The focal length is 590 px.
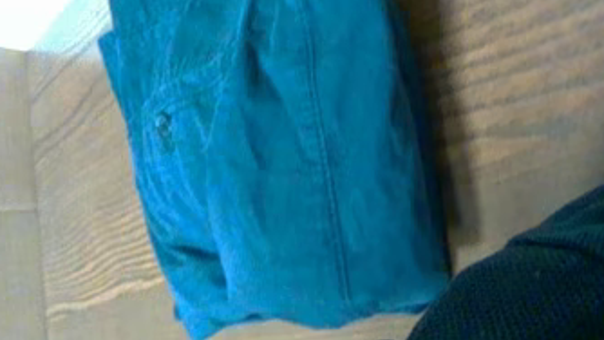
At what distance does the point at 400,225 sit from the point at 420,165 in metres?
0.033

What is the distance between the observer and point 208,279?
1.298 ft

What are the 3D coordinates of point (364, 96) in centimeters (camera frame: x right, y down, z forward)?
(3.0, -3.4, 27.4)

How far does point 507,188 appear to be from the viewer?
11.35 inches

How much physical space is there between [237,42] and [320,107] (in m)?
0.060

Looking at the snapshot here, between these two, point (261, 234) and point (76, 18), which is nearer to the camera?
point (261, 234)

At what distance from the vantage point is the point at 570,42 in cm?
26.2

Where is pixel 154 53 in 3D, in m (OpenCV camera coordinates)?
(-0.092, -0.075, 0.403)

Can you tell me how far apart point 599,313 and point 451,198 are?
235 millimetres

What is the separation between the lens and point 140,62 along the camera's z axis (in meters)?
0.416

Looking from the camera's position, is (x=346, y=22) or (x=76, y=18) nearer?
(x=346, y=22)

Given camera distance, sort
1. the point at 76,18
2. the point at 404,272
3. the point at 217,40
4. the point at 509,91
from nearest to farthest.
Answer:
the point at 404,272 → the point at 509,91 → the point at 217,40 → the point at 76,18

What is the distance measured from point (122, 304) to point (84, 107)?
22.2cm

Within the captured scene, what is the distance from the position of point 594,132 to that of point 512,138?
0.142 feet

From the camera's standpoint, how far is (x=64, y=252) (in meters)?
0.732

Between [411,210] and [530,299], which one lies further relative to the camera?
[411,210]

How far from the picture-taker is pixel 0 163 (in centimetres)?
79.3

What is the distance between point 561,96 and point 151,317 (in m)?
0.436

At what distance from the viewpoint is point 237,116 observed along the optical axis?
30.1 cm

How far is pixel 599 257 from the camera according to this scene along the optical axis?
86 millimetres

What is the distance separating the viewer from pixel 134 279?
599 mm

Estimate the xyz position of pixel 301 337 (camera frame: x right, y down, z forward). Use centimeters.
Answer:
(0.1, 11.5, 41.1)

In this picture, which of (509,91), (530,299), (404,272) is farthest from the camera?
(509,91)
